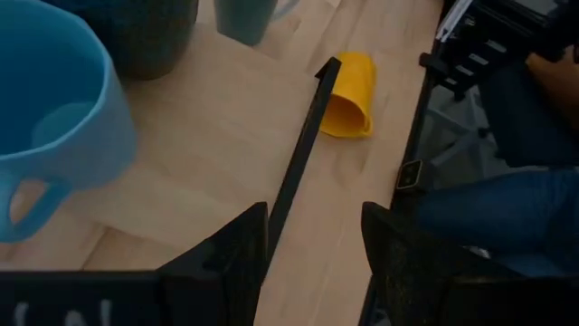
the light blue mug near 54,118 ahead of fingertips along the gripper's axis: 10.7 centimeters
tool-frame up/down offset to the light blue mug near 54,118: Up 1.7 centimeters
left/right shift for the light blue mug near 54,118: Left 17.9 centimeters
